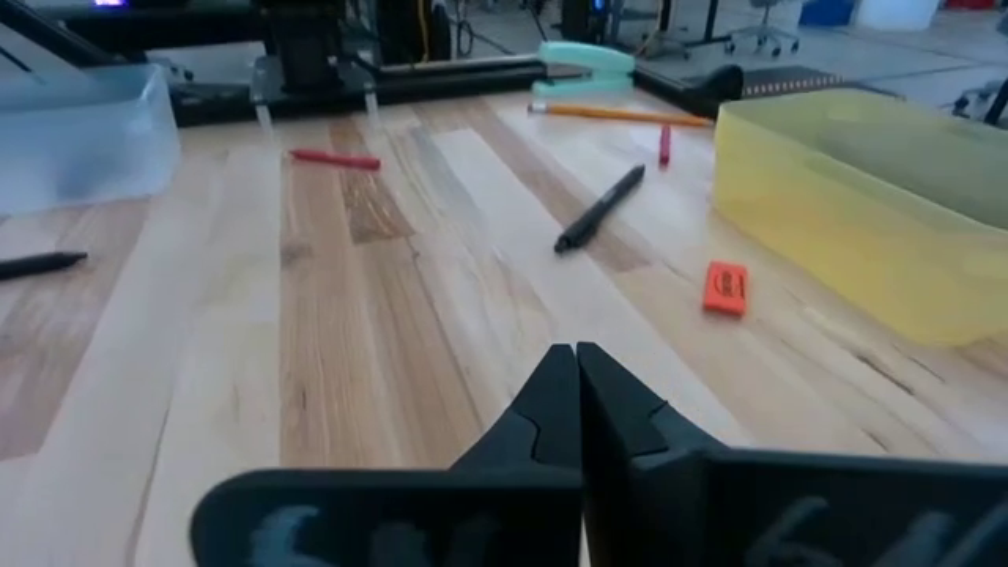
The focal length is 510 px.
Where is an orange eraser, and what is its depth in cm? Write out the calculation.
Pixel: (726, 284)
Edges: (706, 285), (745, 291)
Size in the image = √((745 - 706)² + (291 - 285)²) = 39 px
Actual size ≈ 2.0 cm
Distance from the camera = focal length · actual size / size in the image = 510 · 2.0 / 39 = 26.2 cm
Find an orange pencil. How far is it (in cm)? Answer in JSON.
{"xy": [541, 107], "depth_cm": 53.8}
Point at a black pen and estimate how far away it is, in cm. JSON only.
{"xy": [578, 233], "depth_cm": 32.1}
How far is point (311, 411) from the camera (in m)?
0.215
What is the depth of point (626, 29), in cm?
457.9
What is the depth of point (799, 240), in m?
0.295
